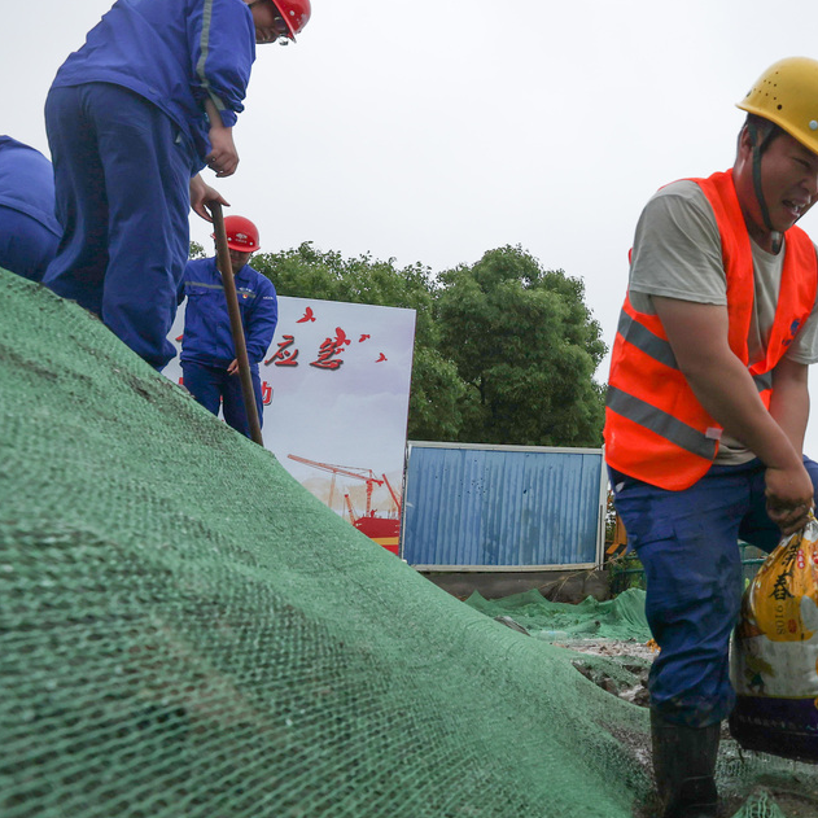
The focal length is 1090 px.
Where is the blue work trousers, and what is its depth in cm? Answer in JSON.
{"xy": [121, 210], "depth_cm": 311.9}
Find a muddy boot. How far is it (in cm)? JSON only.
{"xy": [685, 774], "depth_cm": 236.2}
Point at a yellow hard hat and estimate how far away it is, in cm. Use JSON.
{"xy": [805, 105], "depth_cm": 249.1}
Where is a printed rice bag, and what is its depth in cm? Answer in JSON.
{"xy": [814, 657], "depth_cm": 233.4}
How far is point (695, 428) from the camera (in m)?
2.518
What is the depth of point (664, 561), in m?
2.440
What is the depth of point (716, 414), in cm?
245.6
